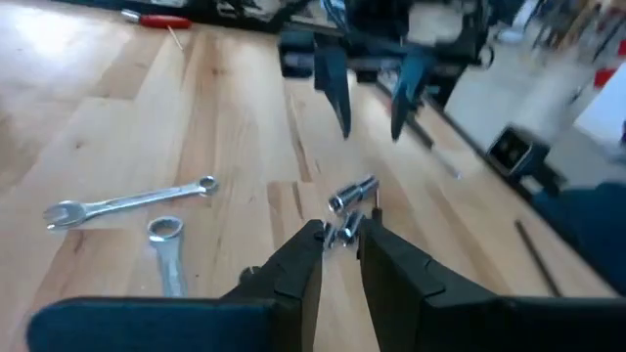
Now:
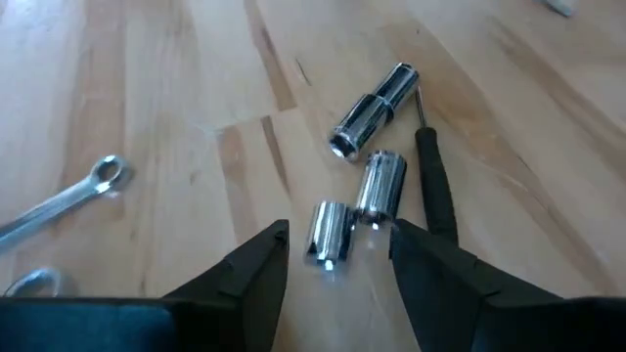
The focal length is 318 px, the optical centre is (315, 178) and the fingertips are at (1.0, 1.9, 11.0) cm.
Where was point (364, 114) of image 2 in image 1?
[349, 192]
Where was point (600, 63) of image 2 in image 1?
[469, 204]
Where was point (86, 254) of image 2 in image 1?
[189, 219]
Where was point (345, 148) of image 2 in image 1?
[336, 206]
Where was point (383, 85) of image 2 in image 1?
[361, 182]
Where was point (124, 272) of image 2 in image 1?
[210, 232]
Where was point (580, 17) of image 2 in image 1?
[465, 181]
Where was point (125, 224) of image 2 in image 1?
[211, 211]
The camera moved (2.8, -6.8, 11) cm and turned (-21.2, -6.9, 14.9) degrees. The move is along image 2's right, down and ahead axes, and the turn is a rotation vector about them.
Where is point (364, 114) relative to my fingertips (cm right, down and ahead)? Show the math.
Match in image 1: (349, 192)
Lens distortion: small
Corrected for the turn = (349, 192) rotated by (21.2, 6.9, -14.9) degrees = (378, 55)
Shift in y = 55 - 114 = -59 px
Pixels from centre = 55 - 178 = -123 px
Depth = (focal length * move down - pixels from centre * move ahead) / shift = (318 * (-6.8) - (-123) * 11) / (-59) = (-2162.4 - (-1353)) / (-59) = -809.4 / (-59) = 13.7 cm
Right of the camera = (x - centre x) * depth / focal length = (364 - 315) * 13.7 / 318 = 2.1 cm
Down from the camera = (y - centre y) * depth / focal length = (114 - 178) * 13.7 / 318 = -2.8 cm
Offset = (right, down, depth) - fingertips = (2.1, -2.8, 13.7) - (1.0, 1.9, 11.0) = (1.1, -4.7, 2.7) cm
Is that point where the fingertips would close? no
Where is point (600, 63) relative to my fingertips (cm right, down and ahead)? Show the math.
Match in image 1: (469, 204)
Lens distortion: small
Corrected for the turn = (469, 204) rotated by (21.2, 6.9, -14.9) degrees = (517, 29)
Shift in x = 517 - 600 = -83 px
Pixels from centre = 517 - 315 = 202 px
Depth = (focal length * move right - pixels from centre * move ahead) / shift = (318 * 2.8 - 202 * 11) / (-83) = (890.4 - 2222) / (-83) = -1331.6 / (-83) = 16.0 cm
Right of the camera: about 14.5 cm
Down from the camera: about -5.9 cm
Offset = (right, down, depth) - fingertips = (14.5, -5.9, 16.0) - (1.0, 1.9, 11.0) = (13.5, -7.8, 5.0) cm
Is that point where the fingertips would close? no
